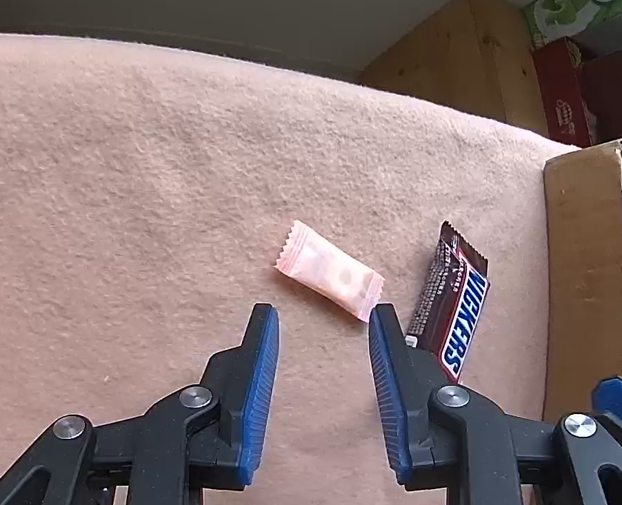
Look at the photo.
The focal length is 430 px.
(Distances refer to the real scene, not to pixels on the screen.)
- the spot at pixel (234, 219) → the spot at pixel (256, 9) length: 71.1 centimeters.
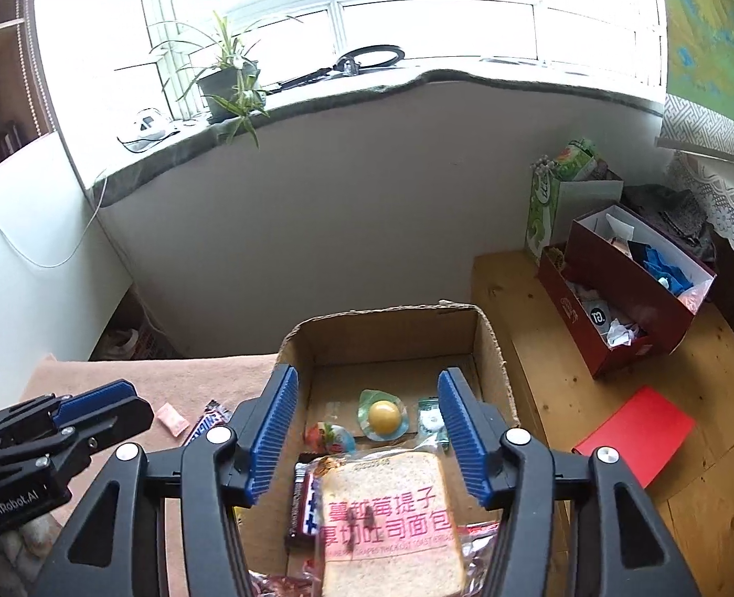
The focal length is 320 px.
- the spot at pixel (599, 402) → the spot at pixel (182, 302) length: 104.5 centimeters.
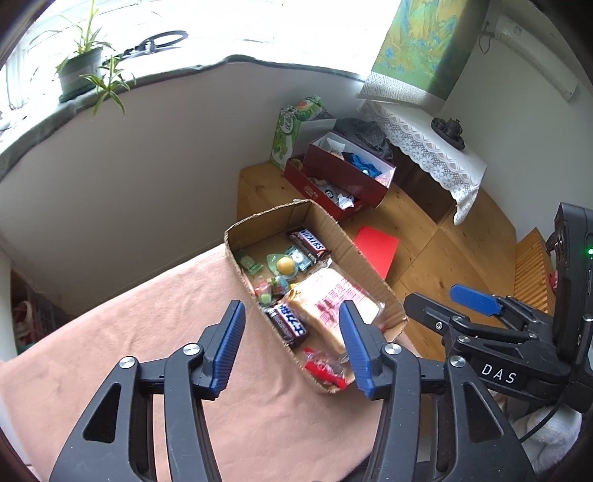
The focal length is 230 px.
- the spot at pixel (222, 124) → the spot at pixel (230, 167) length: 19.8 centimeters.
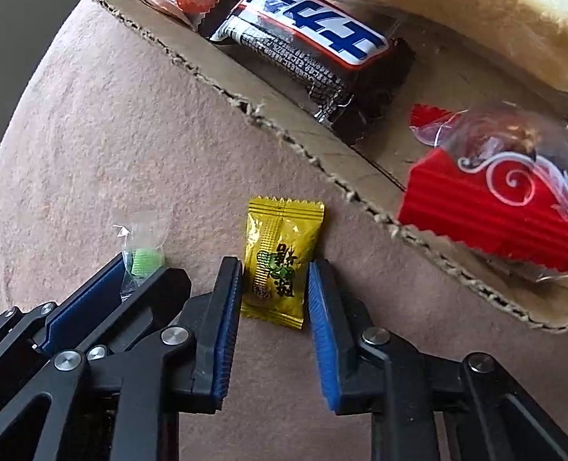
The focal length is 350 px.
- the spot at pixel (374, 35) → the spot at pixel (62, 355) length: 13.0 centimeters.
